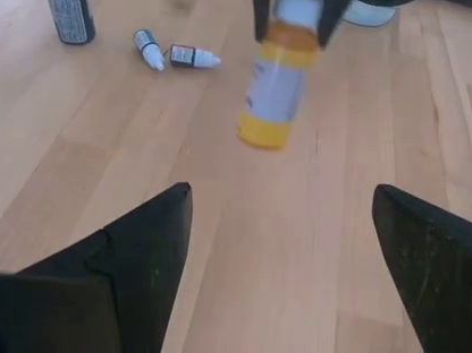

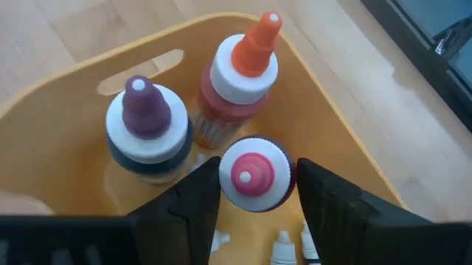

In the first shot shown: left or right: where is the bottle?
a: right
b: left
b
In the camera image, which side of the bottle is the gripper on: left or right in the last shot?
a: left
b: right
b
